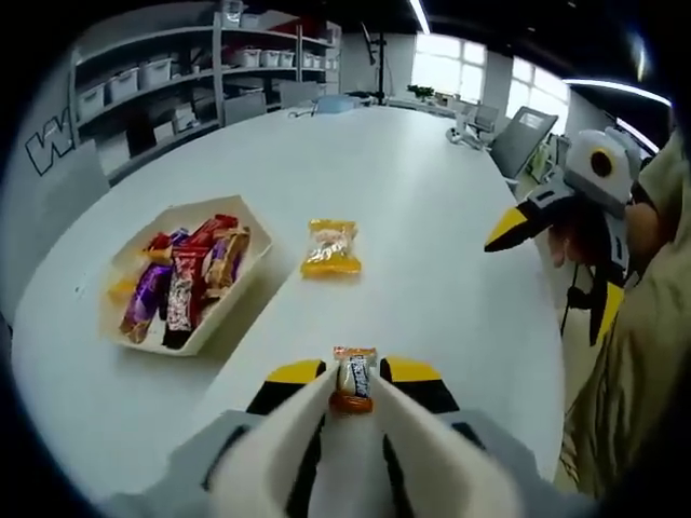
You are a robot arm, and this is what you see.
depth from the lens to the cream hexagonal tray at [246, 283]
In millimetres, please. 156 millimetres
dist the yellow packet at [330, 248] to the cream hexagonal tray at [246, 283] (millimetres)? 77 millimetres
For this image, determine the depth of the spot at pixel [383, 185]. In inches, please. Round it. 13 inches
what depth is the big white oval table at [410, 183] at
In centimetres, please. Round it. 34 centimetres
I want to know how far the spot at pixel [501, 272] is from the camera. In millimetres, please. 204 millimetres
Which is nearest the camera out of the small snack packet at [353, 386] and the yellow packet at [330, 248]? The small snack packet
